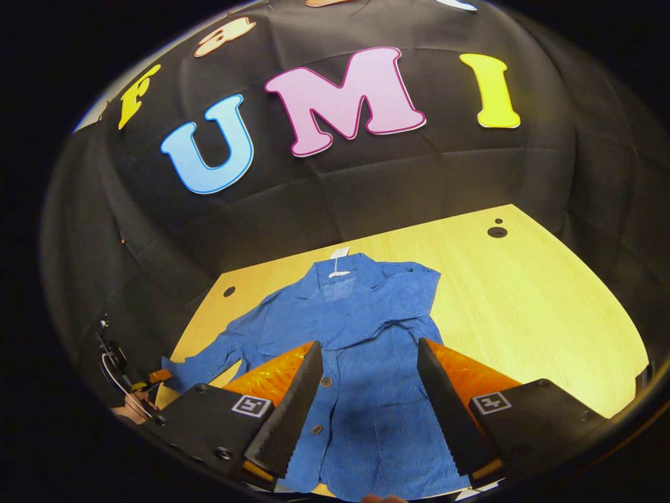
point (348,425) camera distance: 21.3 cm.
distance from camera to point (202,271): 87.0 cm.
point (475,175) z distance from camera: 53.2 cm.
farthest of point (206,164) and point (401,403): Point (206,164).
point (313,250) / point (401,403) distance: 61.6 cm.
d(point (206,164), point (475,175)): 80.4 cm.
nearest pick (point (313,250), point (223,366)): Point (223,366).
